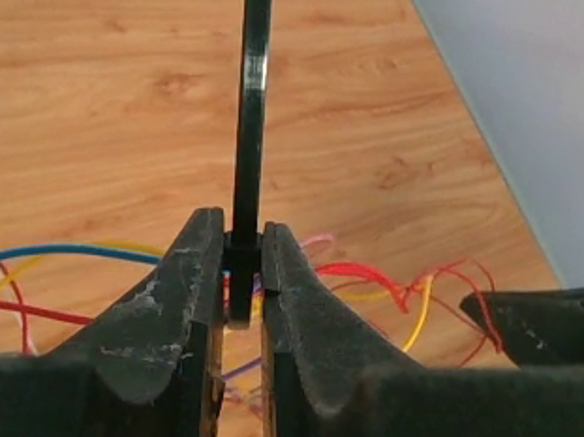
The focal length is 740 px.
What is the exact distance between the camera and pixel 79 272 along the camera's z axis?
1.709 feet

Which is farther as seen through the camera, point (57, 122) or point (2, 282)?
point (57, 122)

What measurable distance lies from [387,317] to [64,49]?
359 mm

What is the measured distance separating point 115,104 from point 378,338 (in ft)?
1.76

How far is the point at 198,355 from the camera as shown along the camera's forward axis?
0.282 ft

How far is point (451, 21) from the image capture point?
0.92 m

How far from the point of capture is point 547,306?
478 millimetres

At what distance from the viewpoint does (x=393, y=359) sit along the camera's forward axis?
0.08 metres

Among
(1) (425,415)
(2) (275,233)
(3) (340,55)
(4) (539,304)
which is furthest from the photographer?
(3) (340,55)

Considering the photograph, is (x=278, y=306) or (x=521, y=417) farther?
(x=278, y=306)

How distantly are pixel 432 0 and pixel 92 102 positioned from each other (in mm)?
525

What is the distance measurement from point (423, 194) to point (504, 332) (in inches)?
10.64

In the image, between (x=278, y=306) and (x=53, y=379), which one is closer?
(x=53, y=379)

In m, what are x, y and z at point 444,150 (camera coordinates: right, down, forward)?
(0.161, -0.073, 0.793)

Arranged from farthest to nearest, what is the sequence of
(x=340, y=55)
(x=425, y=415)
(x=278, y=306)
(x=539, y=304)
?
(x=340, y=55) → (x=539, y=304) → (x=278, y=306) → (x=425, y=415)

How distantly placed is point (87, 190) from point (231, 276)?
44.0 centimetres

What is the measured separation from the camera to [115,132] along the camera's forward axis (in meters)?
0.58

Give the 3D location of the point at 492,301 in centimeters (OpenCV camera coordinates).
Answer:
(13.0, 5.3, 49.6)

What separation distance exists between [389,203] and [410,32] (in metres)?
0.24

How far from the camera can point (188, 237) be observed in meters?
0.13

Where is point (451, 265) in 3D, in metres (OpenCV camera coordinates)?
(0.153, 0.044, 0.730)

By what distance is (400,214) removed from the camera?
0.72 m

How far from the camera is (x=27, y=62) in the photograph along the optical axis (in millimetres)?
560
